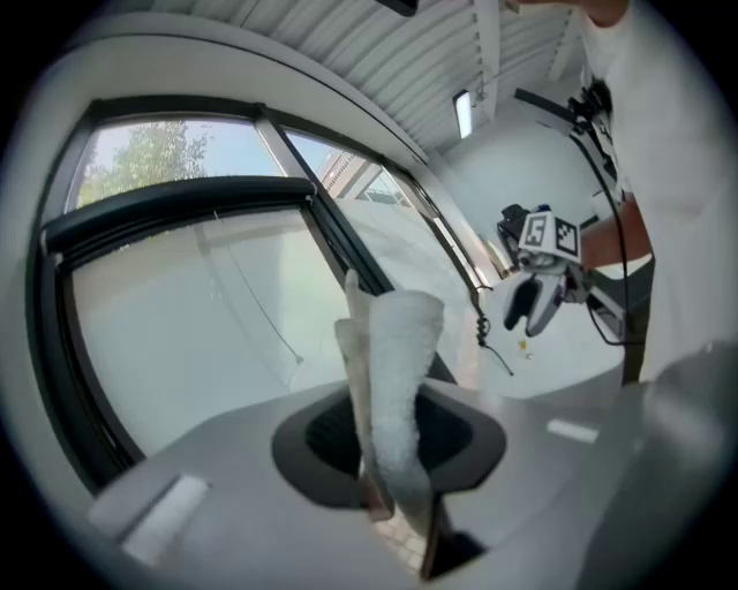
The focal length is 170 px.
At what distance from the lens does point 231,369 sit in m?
0.30

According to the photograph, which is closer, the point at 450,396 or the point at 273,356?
the point at 450,396

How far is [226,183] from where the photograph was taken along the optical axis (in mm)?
367

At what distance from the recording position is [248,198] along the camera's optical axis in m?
0.43

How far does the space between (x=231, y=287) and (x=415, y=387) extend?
0.49 m

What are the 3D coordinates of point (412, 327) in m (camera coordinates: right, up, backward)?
(0.020, -0.020, -0.092)

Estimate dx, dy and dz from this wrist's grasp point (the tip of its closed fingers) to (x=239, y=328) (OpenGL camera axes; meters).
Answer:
(-0.335, -0.037, -0.242)

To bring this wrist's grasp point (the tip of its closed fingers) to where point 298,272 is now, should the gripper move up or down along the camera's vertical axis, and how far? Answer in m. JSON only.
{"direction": "up", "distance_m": 0.115}

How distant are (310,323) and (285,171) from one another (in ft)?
2.42

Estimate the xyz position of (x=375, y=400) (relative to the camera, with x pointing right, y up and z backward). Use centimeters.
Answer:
(0.0, -5.8, -8.4)

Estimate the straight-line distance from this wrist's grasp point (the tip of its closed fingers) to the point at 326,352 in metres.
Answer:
0.43

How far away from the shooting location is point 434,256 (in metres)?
1.24

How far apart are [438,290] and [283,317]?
2.863 feet

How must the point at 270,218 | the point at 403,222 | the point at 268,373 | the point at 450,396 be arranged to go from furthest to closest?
the point at 403,222
the point at 270,218
the point at 268,373
the point at 450,396

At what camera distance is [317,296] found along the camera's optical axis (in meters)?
0.55

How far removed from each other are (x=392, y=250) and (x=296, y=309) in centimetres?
59.9

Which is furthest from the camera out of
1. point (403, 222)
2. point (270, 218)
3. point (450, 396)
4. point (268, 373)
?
point (403, 222)

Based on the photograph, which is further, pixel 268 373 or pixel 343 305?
pixel 343 305

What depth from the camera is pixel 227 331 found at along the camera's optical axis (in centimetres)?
33.1

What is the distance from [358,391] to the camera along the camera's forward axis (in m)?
0.09

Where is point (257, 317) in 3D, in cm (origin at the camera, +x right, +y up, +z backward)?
(-30.1, -6.6, -39.5)

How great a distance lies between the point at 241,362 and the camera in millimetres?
327

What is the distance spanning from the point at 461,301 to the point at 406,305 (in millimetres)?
1261

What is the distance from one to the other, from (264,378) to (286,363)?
0.07m

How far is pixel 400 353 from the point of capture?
0.09 meters

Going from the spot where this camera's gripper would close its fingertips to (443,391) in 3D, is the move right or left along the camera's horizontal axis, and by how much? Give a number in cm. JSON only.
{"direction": "right", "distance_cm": 2.7}

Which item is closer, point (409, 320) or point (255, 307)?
point (409, 320)
